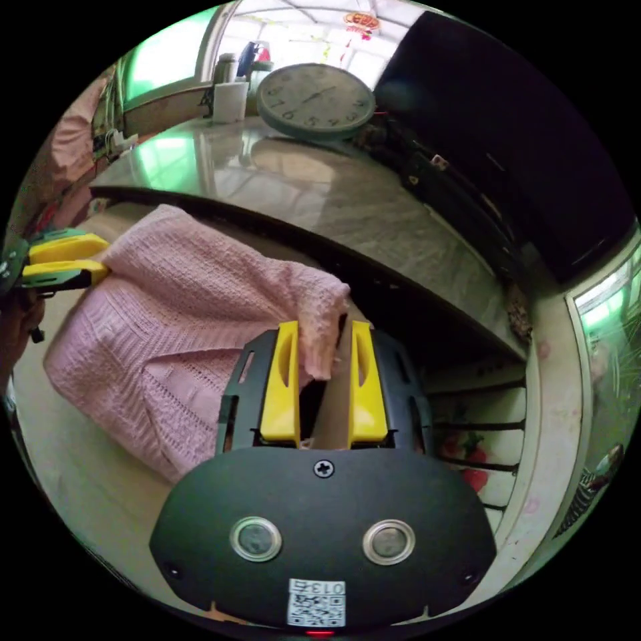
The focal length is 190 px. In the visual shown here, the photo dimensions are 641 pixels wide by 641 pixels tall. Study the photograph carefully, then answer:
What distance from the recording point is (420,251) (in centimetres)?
27.6

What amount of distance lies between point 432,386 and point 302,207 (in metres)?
0.769

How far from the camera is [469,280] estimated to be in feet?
0.980

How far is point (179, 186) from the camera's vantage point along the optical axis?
0.666ft

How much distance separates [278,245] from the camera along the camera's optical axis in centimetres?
23.6

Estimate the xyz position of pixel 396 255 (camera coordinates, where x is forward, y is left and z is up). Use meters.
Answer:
(0.254, -0.110, 0.104)

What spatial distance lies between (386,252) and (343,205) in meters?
0.106

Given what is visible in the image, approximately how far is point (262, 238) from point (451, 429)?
0.758 metres

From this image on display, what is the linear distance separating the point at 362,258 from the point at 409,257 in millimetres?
88

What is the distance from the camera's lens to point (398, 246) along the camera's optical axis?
0.263 metres

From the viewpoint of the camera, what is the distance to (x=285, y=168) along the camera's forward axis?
26.8 cm

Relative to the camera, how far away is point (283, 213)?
0.226 m

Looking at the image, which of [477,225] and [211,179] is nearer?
[211,179]

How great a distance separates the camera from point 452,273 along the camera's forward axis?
28.6 centimetres

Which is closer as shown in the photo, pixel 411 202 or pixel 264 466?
pixel 264 466

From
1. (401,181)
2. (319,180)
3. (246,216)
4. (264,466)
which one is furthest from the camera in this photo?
(401,181)

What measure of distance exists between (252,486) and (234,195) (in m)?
0.316

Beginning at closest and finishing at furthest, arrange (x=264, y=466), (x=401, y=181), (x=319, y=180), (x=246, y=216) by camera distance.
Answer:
1. (x=264, y=466)
2. (x=246, y=216)
3. (x=319, y=180)
4. (x=401, y=181)

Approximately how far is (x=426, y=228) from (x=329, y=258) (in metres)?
0.234

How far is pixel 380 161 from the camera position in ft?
1.257

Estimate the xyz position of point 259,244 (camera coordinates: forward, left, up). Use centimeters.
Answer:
(22.9, 8.4, 11.0)

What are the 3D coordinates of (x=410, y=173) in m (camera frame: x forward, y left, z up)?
(0.329, -0.213, 0.365)

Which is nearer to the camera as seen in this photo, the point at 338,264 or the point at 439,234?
the point at 338,264
